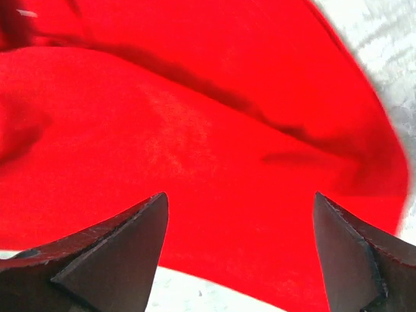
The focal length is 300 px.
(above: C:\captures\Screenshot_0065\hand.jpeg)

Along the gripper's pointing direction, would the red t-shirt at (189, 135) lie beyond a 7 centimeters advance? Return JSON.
{"result": false}

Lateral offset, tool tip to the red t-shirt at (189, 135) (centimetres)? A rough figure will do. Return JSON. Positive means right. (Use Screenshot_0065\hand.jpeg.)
{"right_cm": -3}

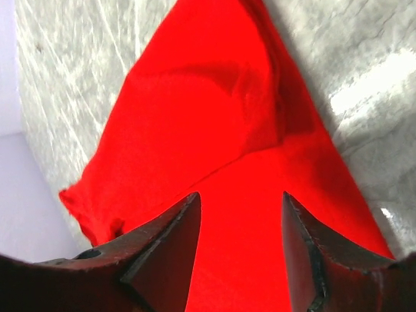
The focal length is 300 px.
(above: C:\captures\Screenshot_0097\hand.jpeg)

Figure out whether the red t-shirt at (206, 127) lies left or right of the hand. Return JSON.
{"result": "left"}

